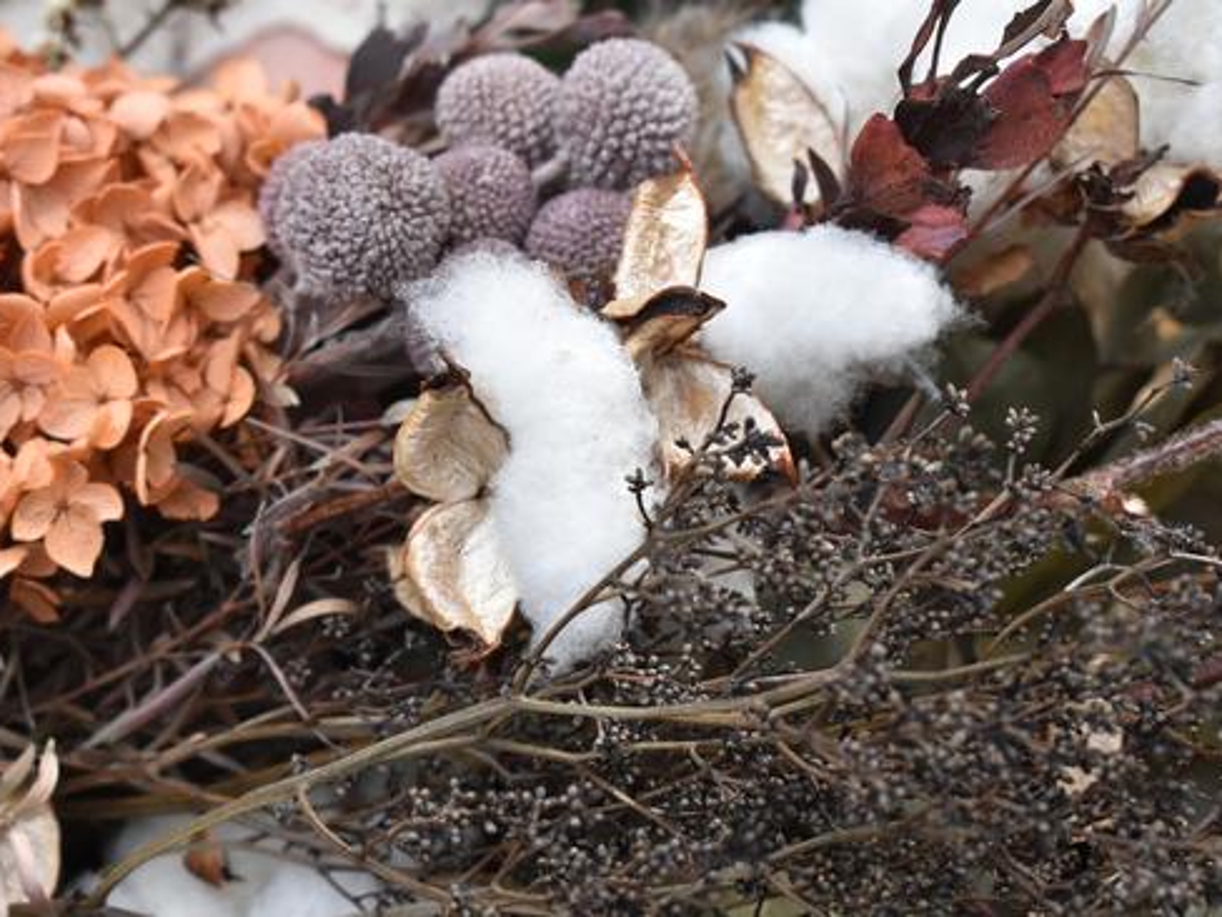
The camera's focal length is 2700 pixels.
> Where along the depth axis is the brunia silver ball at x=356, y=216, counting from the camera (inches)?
~13.0 inches
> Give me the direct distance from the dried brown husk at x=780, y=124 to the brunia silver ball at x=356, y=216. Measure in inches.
~2.3 inches
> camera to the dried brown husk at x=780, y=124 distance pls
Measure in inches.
~13.7 inches
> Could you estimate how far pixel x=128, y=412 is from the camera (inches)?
~12.9 inches
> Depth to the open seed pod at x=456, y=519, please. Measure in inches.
~12.4 inches
